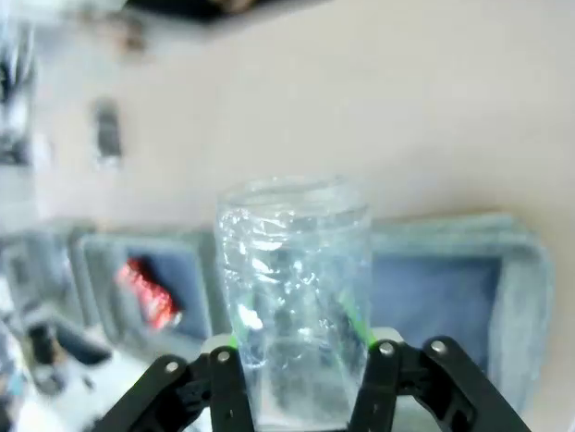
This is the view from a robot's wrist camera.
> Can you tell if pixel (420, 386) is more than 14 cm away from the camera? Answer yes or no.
no
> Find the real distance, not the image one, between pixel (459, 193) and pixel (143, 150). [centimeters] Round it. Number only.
46
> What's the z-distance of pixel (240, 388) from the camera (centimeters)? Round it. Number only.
9
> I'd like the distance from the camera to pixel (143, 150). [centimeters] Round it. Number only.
51
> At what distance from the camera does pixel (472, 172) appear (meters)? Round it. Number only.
0.30
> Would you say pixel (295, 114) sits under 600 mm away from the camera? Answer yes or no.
yes
